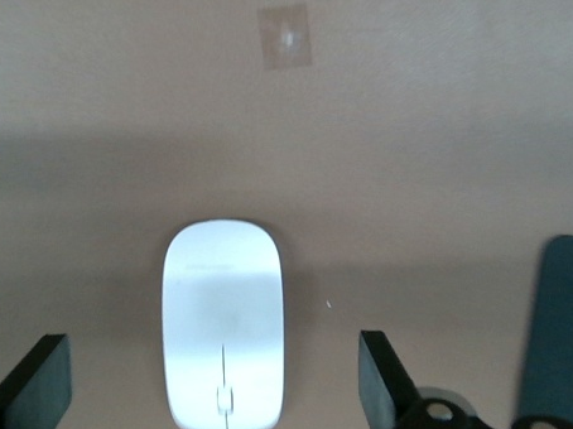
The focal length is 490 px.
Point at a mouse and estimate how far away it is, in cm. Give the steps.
Position in the image: (222, 327)
Edges: (162, 329), (284, 329)
Size in pixels = 284 - 162 = 122 px
True size: about 5.9 cm
Distance = focal length * true size / size in pixels = 490 * 5.9 / 122 = 23.7 cm
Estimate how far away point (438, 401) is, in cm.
10.6
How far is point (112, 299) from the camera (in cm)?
25.3
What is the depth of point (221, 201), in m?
0.247
